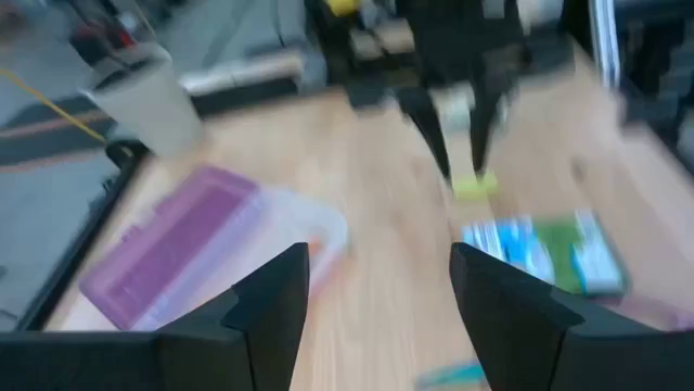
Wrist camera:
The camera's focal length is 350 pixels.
Input: Would the tiny yellow eraser seen at (474, 185) be more than 200 mm from the camera in this shot?
Output: yes
Input: Is pixel (104, 328) farther from the camera than pixel (139, 100)?
Output: no
Input: Find the distance between pixel (643, 140) and pixel (249, 66). Use mm.
Output: 693 mm
Input: Which of the two, pixel (80, 40) or pixel (643, 140), is further from the camera?
Output: pixel (80, 40)
